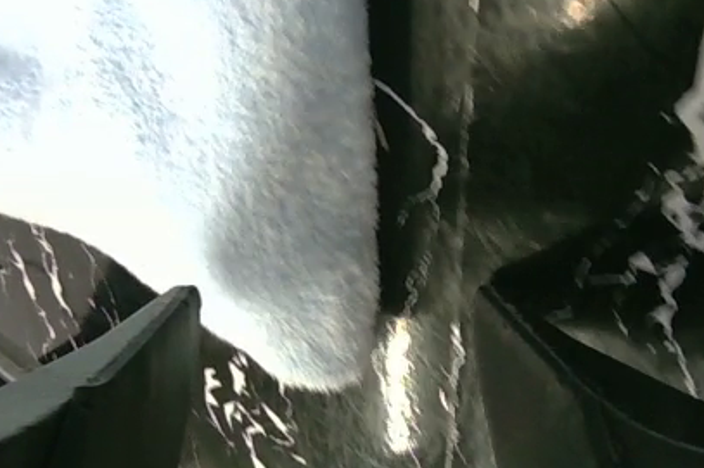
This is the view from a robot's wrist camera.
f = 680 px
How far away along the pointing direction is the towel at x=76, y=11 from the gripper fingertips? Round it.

7 cm

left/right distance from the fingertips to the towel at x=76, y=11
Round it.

Left by 7 cm

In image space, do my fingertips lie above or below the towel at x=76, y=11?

Below

